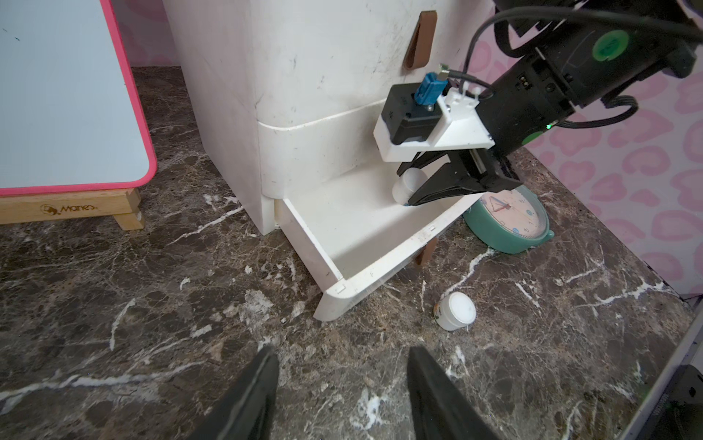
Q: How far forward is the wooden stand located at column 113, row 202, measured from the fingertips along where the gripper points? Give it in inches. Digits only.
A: 5.6
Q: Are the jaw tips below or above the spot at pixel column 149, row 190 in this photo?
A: below
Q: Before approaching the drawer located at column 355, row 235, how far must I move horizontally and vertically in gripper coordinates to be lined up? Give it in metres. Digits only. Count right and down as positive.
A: +0.015, +0.073
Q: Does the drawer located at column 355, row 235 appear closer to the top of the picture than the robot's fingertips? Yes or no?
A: yes
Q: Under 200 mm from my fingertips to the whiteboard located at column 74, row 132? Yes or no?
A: no
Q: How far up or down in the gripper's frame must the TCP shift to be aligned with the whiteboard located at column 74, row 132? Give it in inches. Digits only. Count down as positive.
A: -2.2
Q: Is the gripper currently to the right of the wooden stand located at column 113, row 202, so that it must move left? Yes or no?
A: yes
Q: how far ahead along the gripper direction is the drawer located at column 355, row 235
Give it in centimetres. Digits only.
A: 21.1
